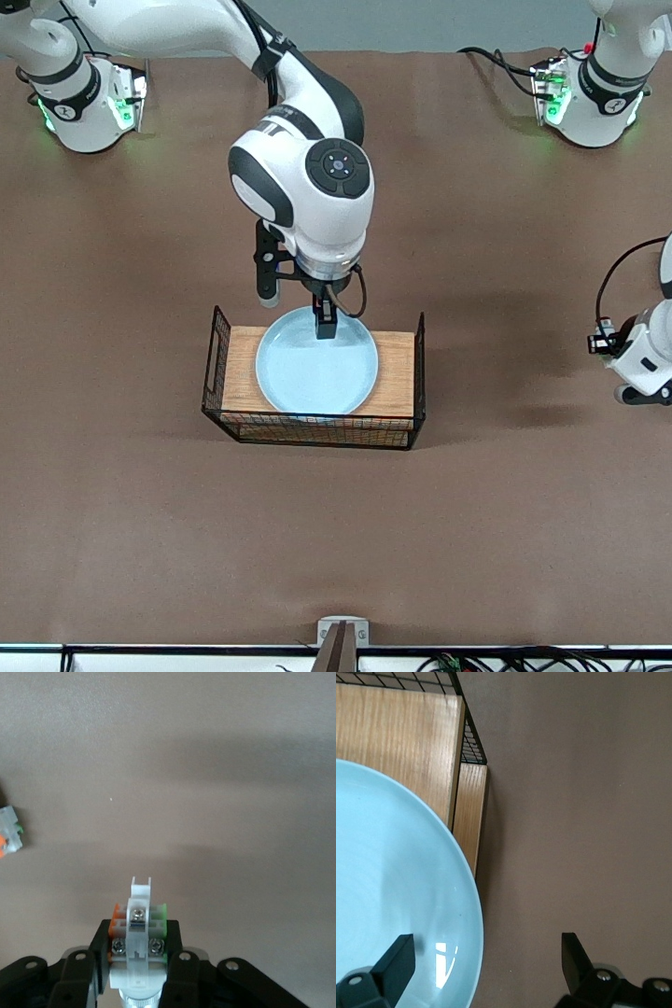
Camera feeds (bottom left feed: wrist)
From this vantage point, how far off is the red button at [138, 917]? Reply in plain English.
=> 132 millimetres, roughly.
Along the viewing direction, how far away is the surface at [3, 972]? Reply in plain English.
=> The camera is 102 millimetres from the surface at [3, 972].
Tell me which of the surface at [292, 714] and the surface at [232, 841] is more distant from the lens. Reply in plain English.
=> The surface at [232, 841] lies farther out.
